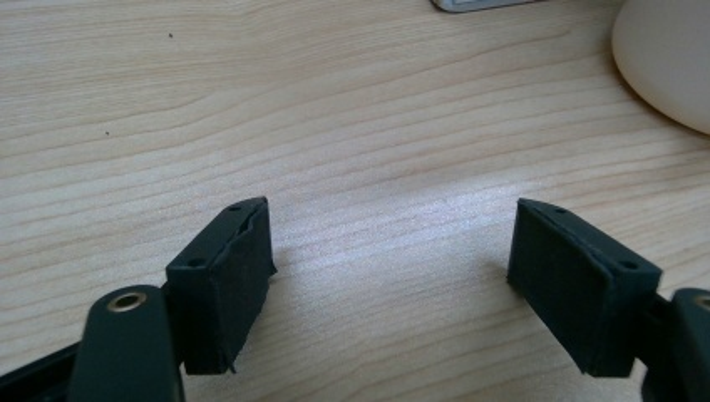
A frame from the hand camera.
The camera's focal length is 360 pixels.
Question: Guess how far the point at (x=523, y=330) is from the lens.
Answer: Maybe 9.8 centimetres.

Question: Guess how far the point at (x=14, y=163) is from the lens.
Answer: Maybe 12.4 centimetres.

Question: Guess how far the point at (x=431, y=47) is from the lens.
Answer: Maybe 15.3 centimetres.

